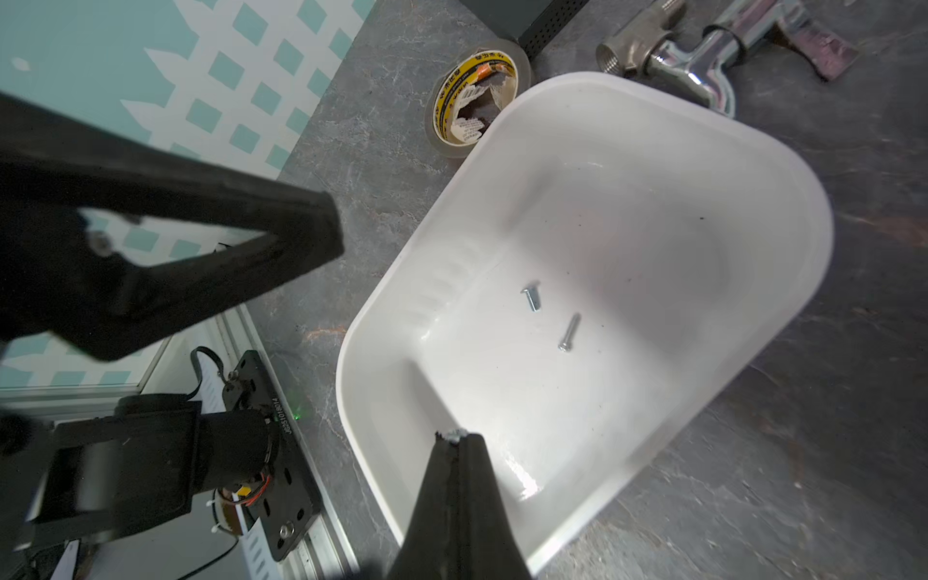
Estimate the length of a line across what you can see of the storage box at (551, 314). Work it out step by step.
Actual span ≈ 25.1 cm
Edge pixels: (374, 495), (739, 122)
Span in the image = √((739 − 374)² + (495 − 122)²) = 522 px
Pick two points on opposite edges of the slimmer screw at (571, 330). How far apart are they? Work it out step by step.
Actual span ≈ 2.4 cm
Edge pixels: (562, 351), (579, 316)
Span in the image = √((579 − 562)² + (351 − 316)²) = 39 px
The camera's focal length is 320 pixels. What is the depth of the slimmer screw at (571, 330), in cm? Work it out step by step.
Depth = focal length × actual span ÷ span in the image = 320 × 2.4 ÷ 39 = 19.7 cm
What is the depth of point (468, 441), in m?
0.092
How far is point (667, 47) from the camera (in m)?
0.202
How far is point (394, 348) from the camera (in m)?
0.254
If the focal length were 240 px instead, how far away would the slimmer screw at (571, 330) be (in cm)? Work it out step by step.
Depth = focal length × actual span ÷ span in the image = 240 × 2.4 ÷ 39 = 14.8 cm
